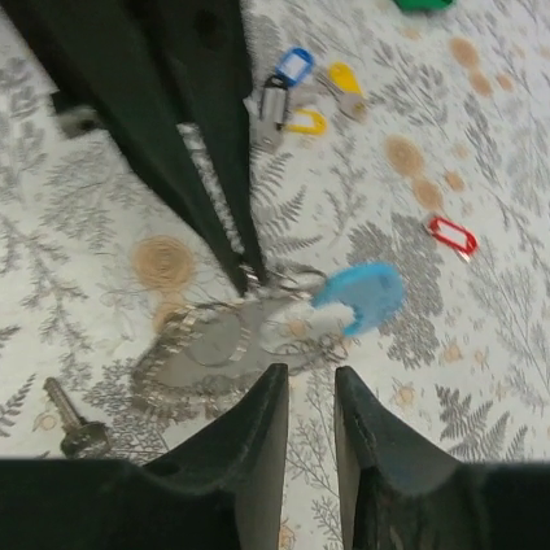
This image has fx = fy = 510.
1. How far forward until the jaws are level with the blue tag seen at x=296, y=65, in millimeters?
About 352 millimeters, forward only.
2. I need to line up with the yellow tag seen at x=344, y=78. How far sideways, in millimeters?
That's 26 millimeters right.
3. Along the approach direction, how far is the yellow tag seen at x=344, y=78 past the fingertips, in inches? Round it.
The yellow tag seen at x=344, y=78 is 14 inches ahead.
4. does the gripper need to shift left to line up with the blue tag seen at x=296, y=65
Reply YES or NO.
YES
